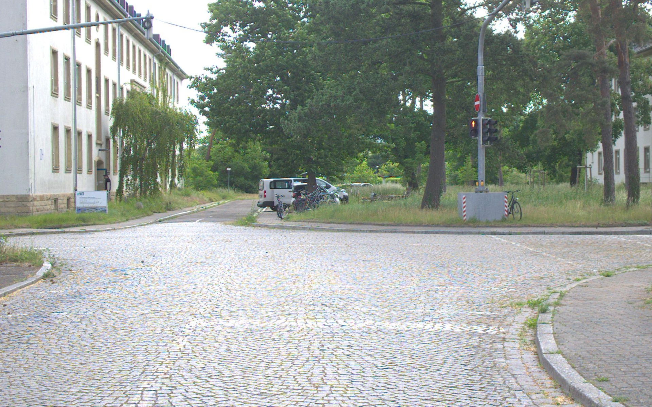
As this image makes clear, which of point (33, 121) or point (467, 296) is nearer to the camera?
point (467, 296)

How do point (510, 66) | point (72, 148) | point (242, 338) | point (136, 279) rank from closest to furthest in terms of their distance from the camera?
point (242, 338) → point (136, 279) → point (510, 66) → point (72, 148)

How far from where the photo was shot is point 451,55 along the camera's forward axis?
138ft

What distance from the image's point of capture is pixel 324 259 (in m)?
22.8

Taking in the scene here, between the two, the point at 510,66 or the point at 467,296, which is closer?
the point at 467,296

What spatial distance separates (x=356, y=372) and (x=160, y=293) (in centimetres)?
699

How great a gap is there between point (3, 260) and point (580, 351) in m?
13.1

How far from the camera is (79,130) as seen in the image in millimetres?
57247

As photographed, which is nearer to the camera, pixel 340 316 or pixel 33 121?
pixel 340 316

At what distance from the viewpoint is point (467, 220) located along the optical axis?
123 ft

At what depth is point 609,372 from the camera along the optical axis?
9.02m

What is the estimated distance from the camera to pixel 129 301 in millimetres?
15306

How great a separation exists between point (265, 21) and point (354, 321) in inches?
1838

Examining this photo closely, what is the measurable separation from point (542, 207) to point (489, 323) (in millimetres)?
31346

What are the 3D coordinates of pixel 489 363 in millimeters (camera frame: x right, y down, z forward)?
(1460, 1436, 10226)

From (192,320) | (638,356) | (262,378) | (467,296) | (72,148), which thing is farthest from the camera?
(72,148)

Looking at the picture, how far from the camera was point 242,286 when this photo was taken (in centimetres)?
1706

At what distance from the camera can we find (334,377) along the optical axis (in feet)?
30.4

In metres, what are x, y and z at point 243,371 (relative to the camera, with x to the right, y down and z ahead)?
(-0.66, 1.39, 9.50)

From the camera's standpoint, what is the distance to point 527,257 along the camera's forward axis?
23660mm

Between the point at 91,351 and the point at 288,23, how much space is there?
4664 cm

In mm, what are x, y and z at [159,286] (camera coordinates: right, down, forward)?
(-2433, 1274, 17174)

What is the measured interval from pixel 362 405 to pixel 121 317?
19.8ft
